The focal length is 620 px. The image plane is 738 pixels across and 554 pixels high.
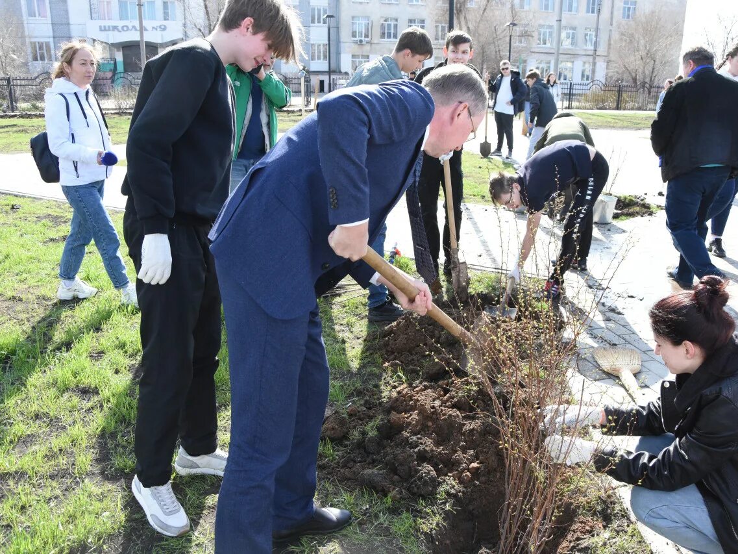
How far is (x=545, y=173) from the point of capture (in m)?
4.61

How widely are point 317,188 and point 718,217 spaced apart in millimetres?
5770

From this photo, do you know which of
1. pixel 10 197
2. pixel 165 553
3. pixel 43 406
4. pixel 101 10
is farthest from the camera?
pixel 101 10

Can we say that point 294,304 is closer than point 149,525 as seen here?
Yes

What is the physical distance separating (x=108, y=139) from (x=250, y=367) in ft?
12.5

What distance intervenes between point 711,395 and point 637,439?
67 cm

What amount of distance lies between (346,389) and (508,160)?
9611 millimetres

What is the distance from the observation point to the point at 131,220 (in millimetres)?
2452

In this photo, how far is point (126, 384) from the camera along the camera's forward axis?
3.69 metres

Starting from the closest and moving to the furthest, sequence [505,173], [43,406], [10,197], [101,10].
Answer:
[43,406] → [505,173] → [10,197] → [101,10]

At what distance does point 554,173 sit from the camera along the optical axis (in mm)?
4623

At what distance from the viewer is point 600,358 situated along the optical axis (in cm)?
390

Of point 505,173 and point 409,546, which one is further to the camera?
point 505,173

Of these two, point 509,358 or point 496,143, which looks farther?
point 496,143

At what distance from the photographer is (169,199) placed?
2273 mm

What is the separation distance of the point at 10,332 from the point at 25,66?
1753 inches

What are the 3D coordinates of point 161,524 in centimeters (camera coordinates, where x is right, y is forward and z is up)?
(-83, 251, -99)

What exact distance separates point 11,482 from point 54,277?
10.2 feet

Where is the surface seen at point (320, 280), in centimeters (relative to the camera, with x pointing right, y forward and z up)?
(-17, 218, -1)

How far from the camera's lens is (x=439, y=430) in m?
3.05

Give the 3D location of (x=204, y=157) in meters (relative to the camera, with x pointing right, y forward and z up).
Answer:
(-0.63, 2.39, 0.46)

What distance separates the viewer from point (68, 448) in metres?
3.09

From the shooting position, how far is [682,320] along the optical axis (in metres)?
2.20
